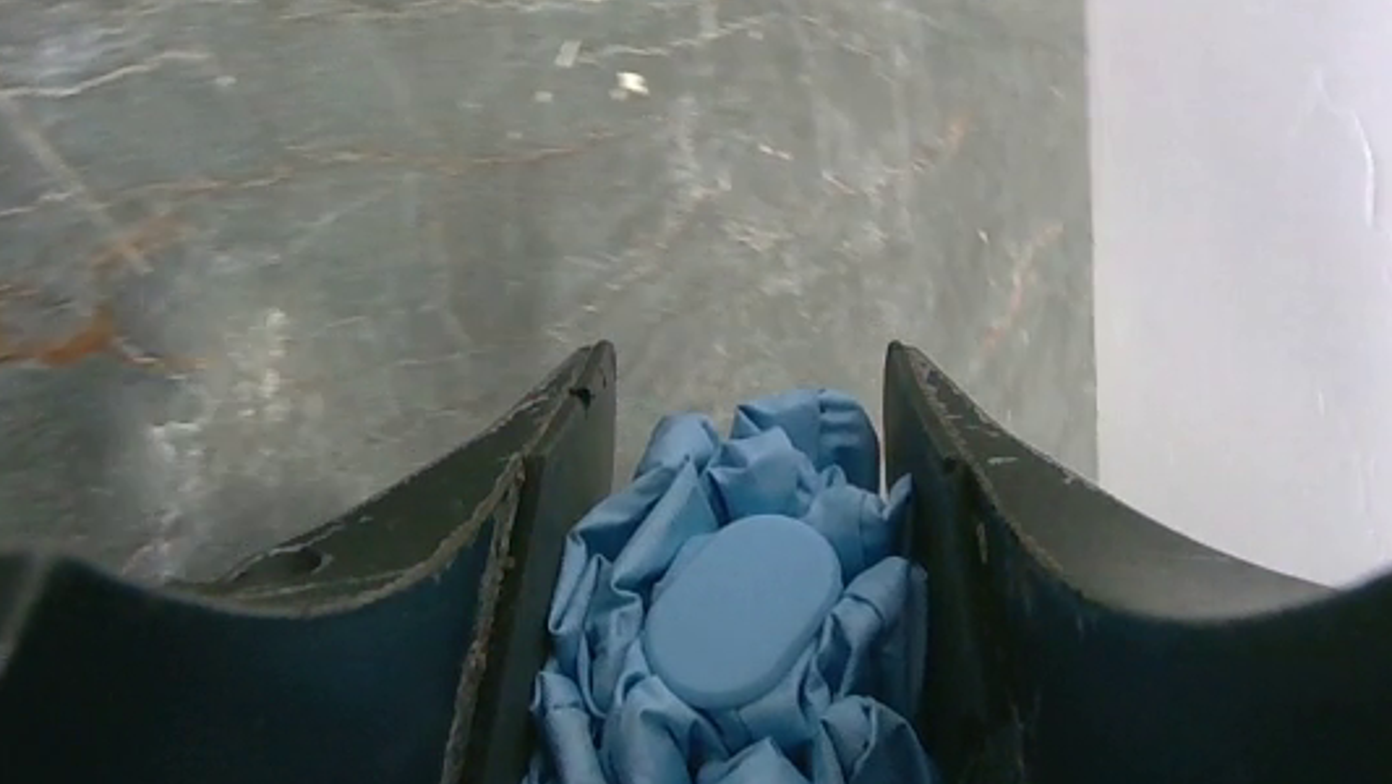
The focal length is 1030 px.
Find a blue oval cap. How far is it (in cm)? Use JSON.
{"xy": [735, 620], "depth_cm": 9.1}
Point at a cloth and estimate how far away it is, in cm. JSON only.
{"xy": [805, 777], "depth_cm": 8.6}
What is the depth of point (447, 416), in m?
0.191
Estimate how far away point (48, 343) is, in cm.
13.2
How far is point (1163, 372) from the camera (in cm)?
68.4
